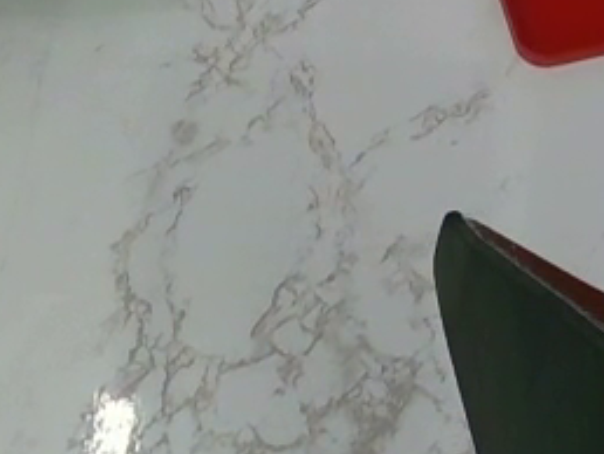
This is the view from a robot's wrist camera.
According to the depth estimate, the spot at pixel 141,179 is 43 cm from the camera.
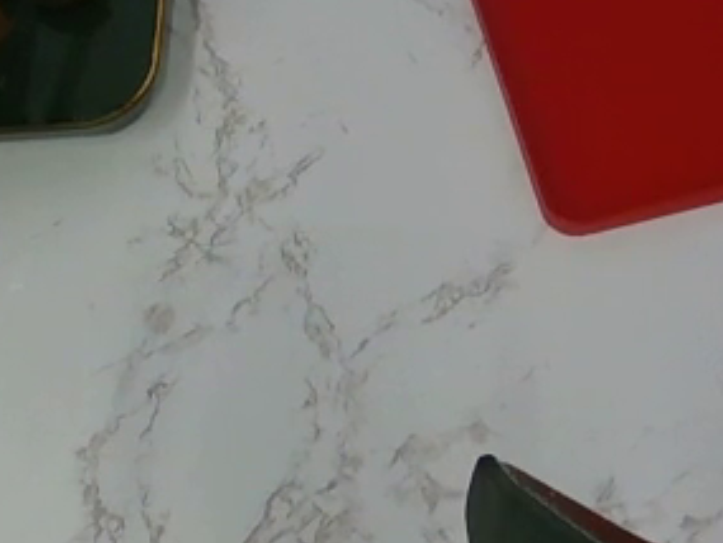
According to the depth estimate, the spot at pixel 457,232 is 41 cm from the camera.
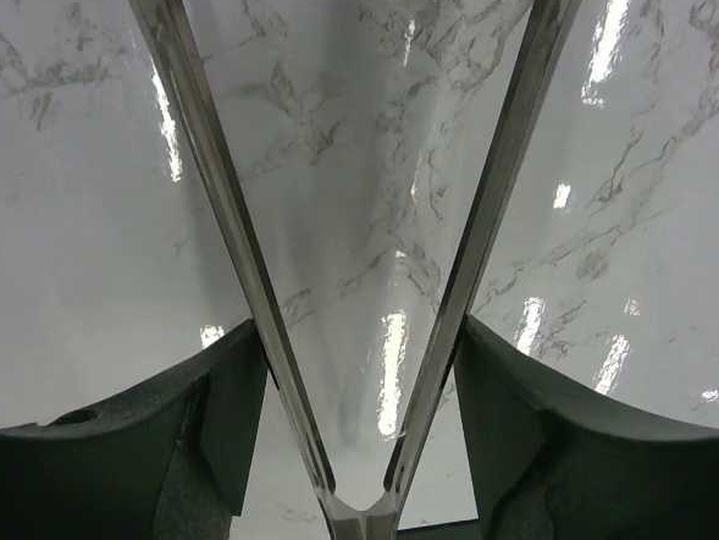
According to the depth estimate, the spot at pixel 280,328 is 17 cm from the camera.
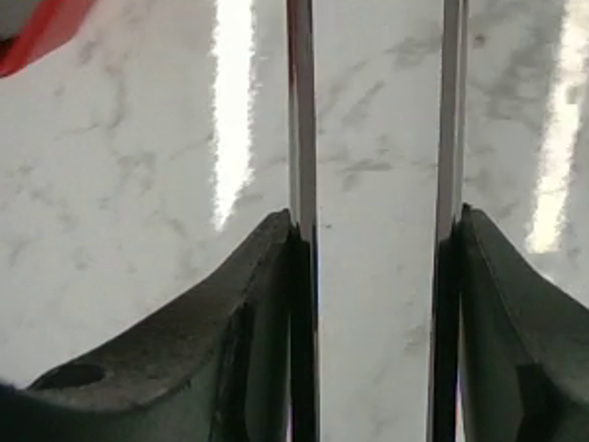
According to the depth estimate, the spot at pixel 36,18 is 27 cm from the camera.
